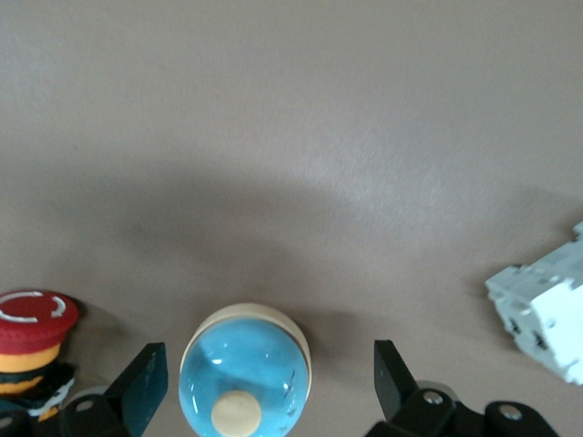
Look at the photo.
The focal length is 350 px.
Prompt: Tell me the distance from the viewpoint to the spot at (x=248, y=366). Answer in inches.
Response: 5.7

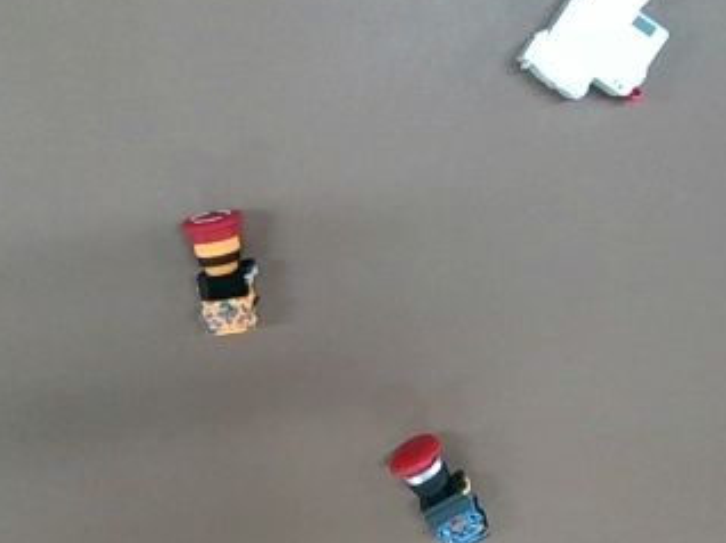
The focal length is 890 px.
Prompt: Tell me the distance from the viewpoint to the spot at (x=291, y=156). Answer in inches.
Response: 22.7

